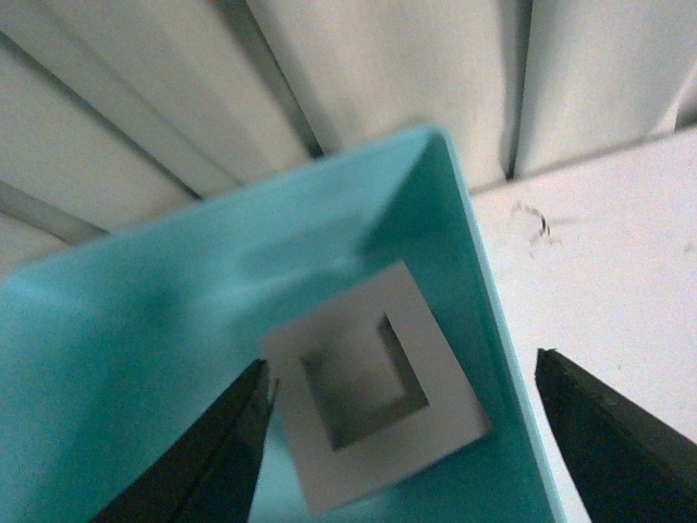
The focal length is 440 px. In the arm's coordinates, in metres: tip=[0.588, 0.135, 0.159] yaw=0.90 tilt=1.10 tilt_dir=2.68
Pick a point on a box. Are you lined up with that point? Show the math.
Box: at (126, 329)
Spot straight below the gripper: (455, 435)
Gap right in the picture ≈ -0.274 m
Gap up in the picture ≈ 0.104 m
Picture right, in the arm's axes = (cos(yaw), sin(yaw)) = (cos(0.90), sin(0.90)) = (0.622, 0.783)
Picture up, in the arm's axes = (-sin(yaw), cos(yaw)) = (-0.783, 0.622)
Move = gap right * picture right + gap up * picture up = -0.274 * (0.622, 0.783) + 0.104 * (-0.783, 0.622) = (-0.252, -0.150) m
New position = tip + move = (0.588, 0.135) + (-0.252, -0.150) = (0.336, -0.015) m
Length of the move = sqrt((-0.252)^2 + (-0.150)^2) = 0.293 m
Lined up (within 0.02 m)? 0.293 >= 0.02, so no
